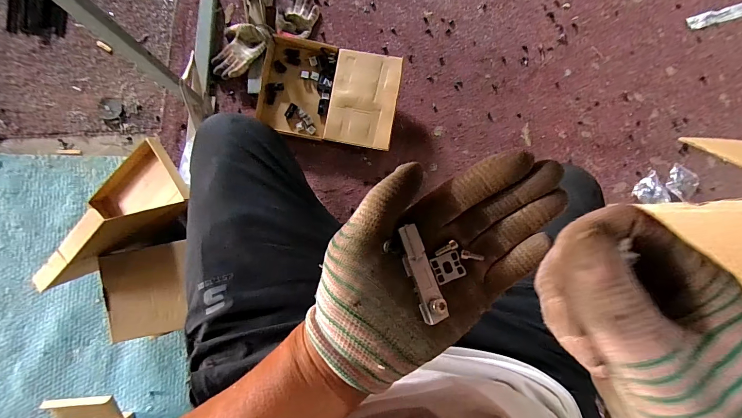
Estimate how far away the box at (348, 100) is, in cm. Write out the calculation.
Edge pixels: (260, 78), (396, 102)
True span ~ 37.7 cm
Span in the image = sqrt((396 - 260)**2 + (102 - 78)**2) = 138 px
Focal length ~ 320 px
Depth = focal length * true span / span in the image = 320 * 37.7 / 138 = 87.4 cm
